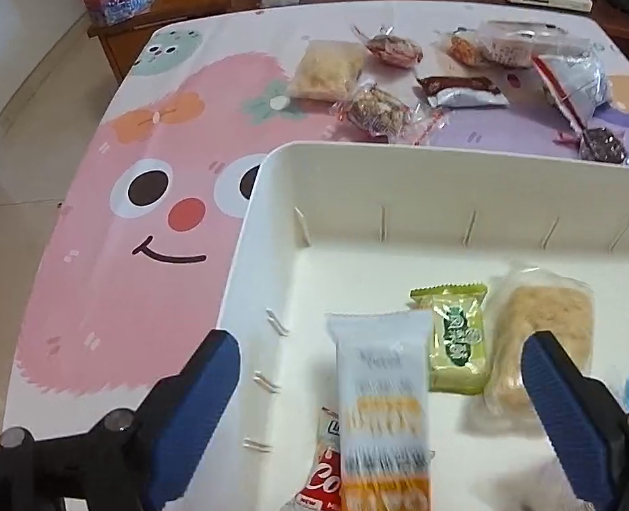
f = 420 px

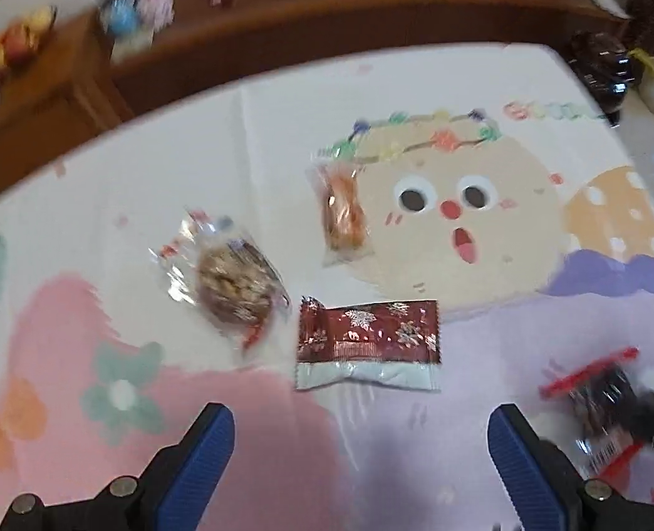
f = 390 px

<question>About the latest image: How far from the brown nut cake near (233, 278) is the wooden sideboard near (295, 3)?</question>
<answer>about 36.5 in</answer>
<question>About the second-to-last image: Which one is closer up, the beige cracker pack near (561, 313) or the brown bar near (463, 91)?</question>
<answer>the beige cracker pack</answer>
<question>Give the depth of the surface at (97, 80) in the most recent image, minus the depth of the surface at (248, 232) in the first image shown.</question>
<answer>23.5 in</answer>
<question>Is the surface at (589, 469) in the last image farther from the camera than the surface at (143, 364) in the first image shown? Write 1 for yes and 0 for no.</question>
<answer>0</answer>
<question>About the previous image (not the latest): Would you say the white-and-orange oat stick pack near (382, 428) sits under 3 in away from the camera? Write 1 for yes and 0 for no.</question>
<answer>0</answer>
